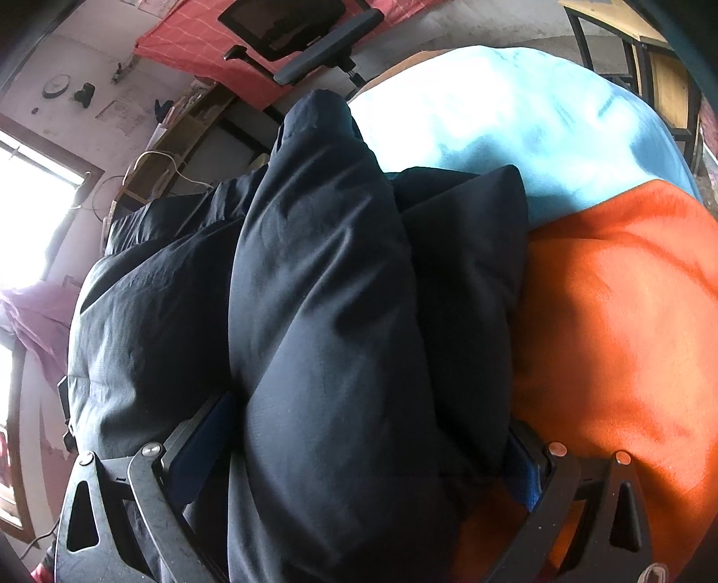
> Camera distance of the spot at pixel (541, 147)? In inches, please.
4.0 in
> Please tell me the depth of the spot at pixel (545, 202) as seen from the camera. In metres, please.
0.102 m
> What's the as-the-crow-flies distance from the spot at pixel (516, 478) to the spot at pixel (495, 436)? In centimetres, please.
1.8 cm
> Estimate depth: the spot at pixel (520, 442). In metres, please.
0.067 m
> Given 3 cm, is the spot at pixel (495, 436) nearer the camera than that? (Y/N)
N
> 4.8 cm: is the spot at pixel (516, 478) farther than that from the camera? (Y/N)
Y
